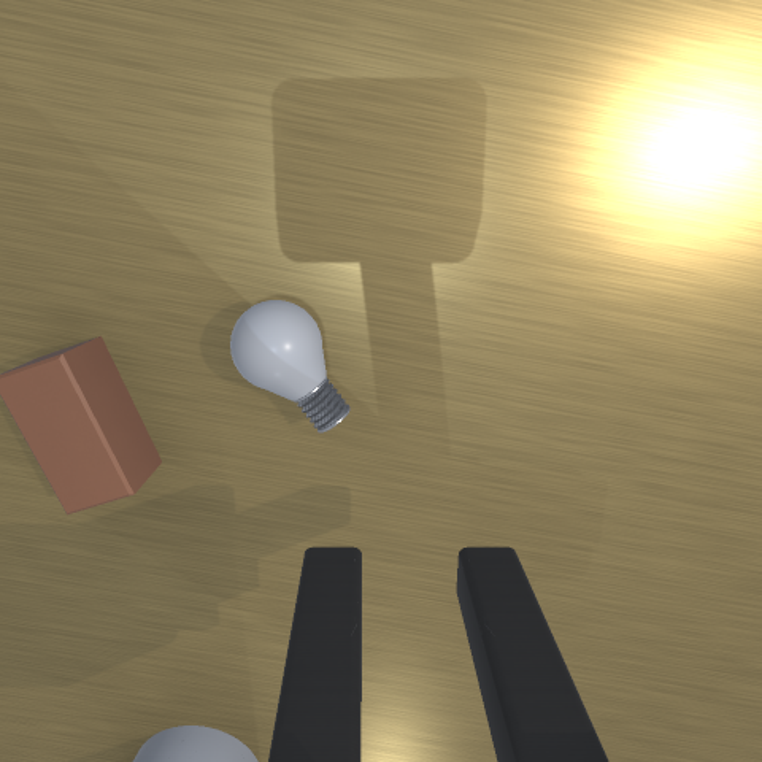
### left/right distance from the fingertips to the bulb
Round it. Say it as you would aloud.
left: one inch

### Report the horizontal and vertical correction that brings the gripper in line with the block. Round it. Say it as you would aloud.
left: three inches, up: one inch

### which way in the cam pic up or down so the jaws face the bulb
up

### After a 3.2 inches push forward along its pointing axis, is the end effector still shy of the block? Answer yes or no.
no

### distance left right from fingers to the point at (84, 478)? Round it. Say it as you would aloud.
left: three inches

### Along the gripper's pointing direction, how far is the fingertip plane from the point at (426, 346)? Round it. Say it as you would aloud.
two inches

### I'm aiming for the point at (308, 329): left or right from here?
left

